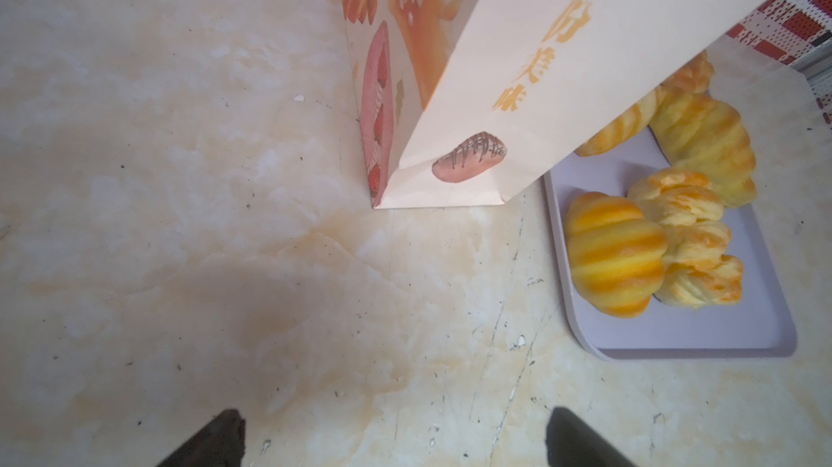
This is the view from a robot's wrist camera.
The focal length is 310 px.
(1) Distance from the end of the fingers to the croissant at pixel (x=614, y=243), please. Measure in inches.
Solution: The straight-line distance between the gripper tips and the croissant at pixel (x=614, y=243) is 7.9 in.
(2) What is the forward (approach-axis) distance from the jaw tips to the lilac tray at pixel (x=750, y=329) in inches?
Solution: The remaining forward travel before the fingers are even with the lilac tray at pixel (x=750, y=329) is 6.5 in.
(3) Which side would I find the lilac tray at pixel (x=750, y=329) on relative to my fingers, left or right?
Solution: The lateral correction needed for the lilac tray at pixel (x=750, y=329) is to the right.
